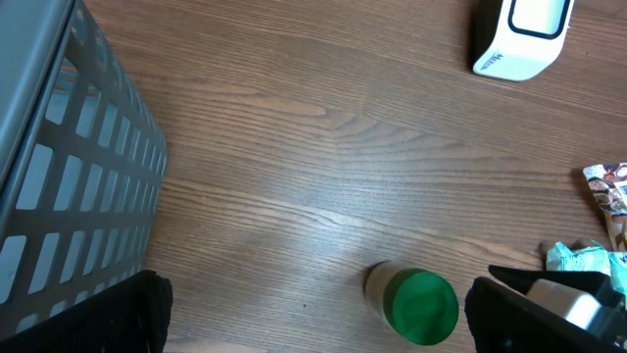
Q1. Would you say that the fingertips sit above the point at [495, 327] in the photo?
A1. Yes.

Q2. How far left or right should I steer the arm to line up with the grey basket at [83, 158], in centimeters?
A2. Estimate: 11.3 cm to the left.

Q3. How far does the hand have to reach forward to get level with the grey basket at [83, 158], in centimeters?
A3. Roughly 7.2 cm.

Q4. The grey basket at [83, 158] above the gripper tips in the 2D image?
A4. Yes.

